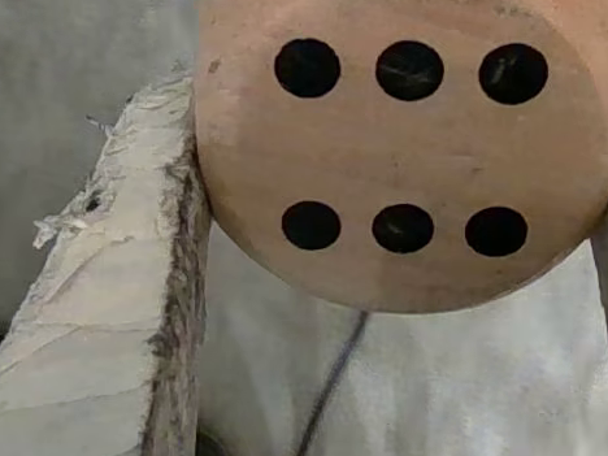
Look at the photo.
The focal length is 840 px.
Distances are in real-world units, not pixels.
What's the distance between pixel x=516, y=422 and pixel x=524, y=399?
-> 18 millimetres
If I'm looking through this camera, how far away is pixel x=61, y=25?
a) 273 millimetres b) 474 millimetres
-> b)
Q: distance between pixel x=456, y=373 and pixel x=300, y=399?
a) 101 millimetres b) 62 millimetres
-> a)
